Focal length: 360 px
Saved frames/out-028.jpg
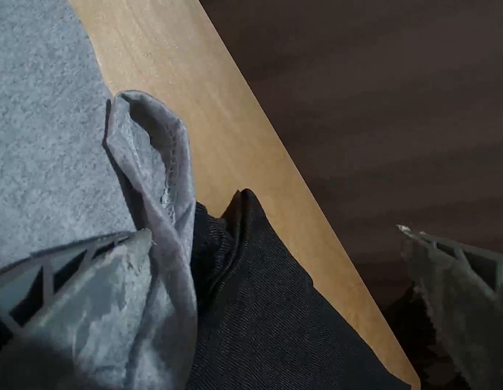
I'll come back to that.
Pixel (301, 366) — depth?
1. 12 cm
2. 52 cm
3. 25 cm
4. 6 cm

3.

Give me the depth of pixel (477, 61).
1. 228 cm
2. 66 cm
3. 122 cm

2.

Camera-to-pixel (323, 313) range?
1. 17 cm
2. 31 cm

2.

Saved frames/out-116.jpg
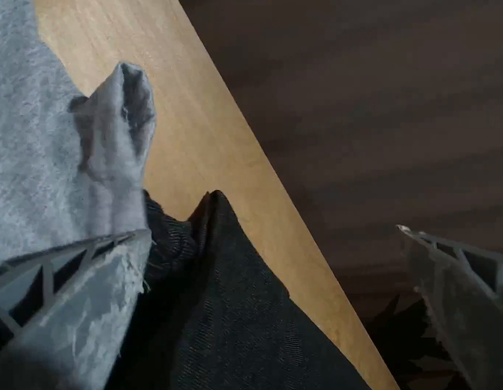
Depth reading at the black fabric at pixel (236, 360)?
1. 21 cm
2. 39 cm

1.

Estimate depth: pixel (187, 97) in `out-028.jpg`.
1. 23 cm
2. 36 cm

1.

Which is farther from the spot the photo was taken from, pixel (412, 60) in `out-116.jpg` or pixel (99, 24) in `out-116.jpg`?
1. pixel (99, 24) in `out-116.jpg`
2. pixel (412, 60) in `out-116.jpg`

2.

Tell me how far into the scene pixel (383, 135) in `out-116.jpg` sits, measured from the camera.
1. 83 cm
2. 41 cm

1.

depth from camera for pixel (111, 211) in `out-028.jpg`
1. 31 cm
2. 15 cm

2.

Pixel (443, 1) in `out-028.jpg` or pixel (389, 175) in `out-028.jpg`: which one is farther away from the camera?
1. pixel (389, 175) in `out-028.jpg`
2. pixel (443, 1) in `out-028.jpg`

1.

